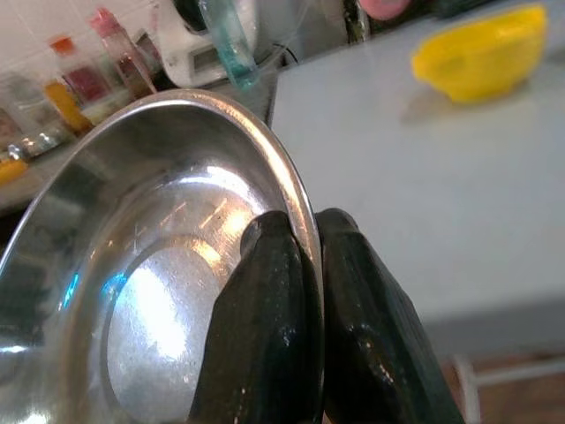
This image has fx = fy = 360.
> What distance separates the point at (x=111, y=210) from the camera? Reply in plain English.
175 mm or so.
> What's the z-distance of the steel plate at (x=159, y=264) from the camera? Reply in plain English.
153 mm from the camera.
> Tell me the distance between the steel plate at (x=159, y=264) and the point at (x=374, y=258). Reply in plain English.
I'd say 109 mm.
